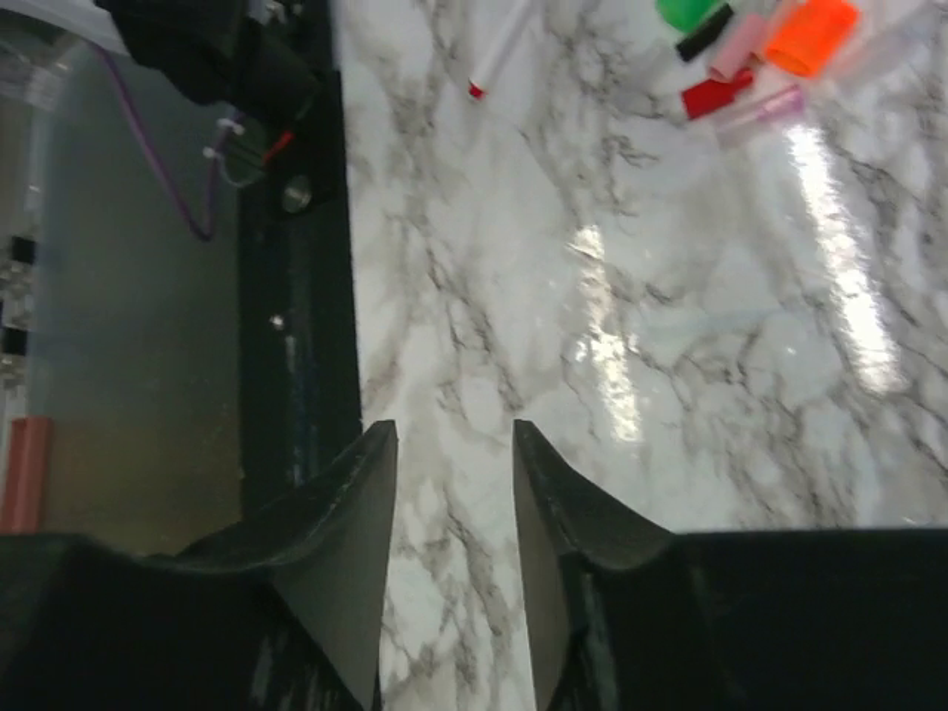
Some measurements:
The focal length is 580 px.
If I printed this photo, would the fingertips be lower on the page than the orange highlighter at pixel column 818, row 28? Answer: Yes.
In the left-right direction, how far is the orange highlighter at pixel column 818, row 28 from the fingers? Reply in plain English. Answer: In the left-right direction, the orange highlighter at pixel column 818, row 28 is displaced from the claw by 16.5 cm to the right.
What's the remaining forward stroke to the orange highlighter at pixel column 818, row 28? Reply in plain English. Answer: The approach depth from the fingertips to the orange highlighter at pixel column 818, row 28 is about 20.5 cm.
